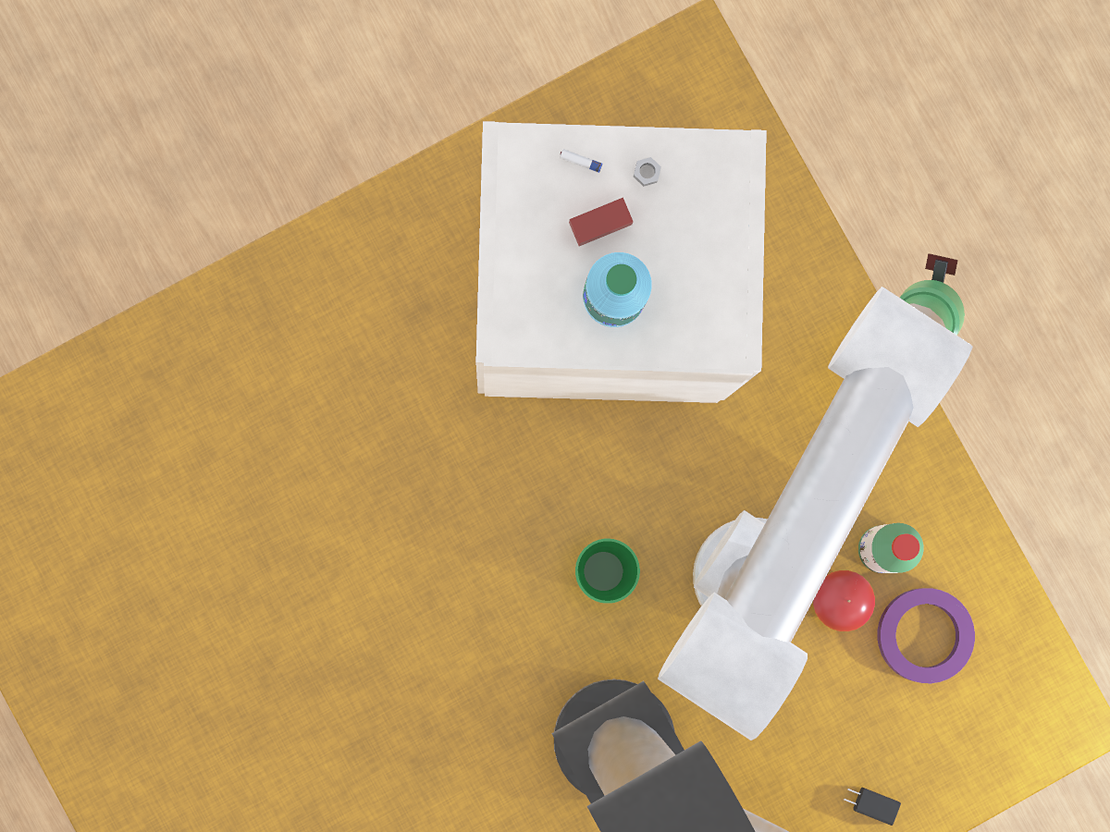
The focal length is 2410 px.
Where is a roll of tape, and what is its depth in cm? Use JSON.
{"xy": [960, 629], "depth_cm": 286.6}
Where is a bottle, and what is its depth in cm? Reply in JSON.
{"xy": [617, 289], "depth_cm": 235.8}
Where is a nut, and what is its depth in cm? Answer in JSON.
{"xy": [647, 163], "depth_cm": 249.8}
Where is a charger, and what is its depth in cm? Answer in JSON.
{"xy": [876, 805], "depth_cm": 284.8}
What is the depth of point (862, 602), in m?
2.83
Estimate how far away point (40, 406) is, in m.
2.88
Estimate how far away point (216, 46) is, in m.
3.67
